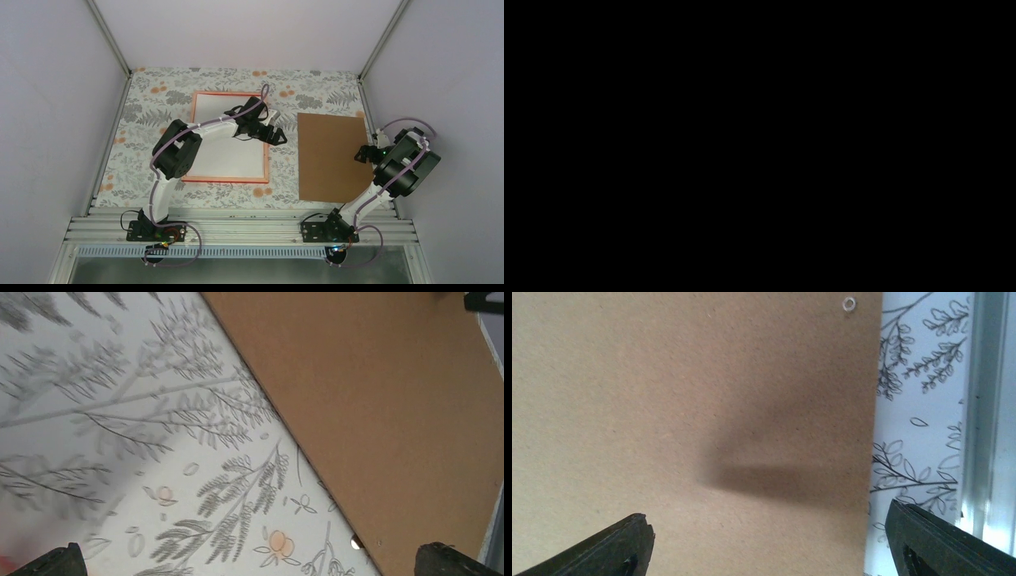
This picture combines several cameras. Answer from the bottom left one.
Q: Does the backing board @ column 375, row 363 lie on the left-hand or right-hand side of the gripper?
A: right
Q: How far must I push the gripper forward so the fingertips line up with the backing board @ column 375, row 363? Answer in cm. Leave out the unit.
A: 18.4
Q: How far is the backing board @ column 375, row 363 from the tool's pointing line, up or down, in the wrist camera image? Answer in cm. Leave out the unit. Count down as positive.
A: -1.1
